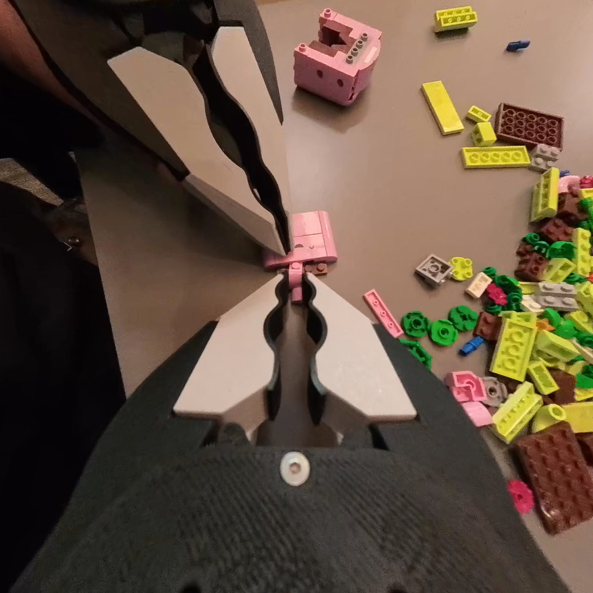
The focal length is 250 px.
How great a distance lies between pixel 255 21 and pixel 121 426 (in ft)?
0.557

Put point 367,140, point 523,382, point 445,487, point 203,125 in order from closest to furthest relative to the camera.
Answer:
point 445,487, point 203,125, point 523,382, point 367,140

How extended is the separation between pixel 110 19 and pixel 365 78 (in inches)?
6.34

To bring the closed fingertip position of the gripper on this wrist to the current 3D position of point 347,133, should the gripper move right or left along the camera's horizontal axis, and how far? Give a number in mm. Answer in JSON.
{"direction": "right", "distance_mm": 38}

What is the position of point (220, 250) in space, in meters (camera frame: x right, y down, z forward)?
(-0.050, -0.030, 0.163)

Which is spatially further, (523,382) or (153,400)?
(523,382)

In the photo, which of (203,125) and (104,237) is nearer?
(203,125)

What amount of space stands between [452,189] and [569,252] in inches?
3.15

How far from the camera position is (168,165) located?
0.103 m

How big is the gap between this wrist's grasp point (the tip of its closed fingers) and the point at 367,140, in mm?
121

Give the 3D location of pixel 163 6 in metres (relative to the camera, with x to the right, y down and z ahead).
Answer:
(-0.050, -0.109, 0.094)

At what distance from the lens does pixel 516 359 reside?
0.142 meters

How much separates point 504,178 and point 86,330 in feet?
1.005

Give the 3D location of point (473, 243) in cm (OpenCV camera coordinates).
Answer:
(12.0, -3.6, 16.9)

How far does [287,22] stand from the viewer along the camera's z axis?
0.213 metres

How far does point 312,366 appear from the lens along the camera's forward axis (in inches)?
3.05

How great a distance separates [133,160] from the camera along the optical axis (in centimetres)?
17.6

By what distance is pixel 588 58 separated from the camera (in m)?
0.213

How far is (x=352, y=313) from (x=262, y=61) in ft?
0.417

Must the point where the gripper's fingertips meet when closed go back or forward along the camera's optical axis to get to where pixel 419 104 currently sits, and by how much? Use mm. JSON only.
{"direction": "forward", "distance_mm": 44}

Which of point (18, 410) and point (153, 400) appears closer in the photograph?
point (153, 400)

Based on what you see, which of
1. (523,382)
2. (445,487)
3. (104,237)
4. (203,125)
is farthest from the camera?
(104,237)

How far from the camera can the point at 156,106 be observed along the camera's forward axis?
0.095m

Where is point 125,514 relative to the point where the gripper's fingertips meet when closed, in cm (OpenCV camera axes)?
(-3.0, 5.3, -10.9)

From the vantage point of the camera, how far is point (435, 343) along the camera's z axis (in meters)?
0.152

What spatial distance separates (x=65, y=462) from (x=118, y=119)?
0.172 metres
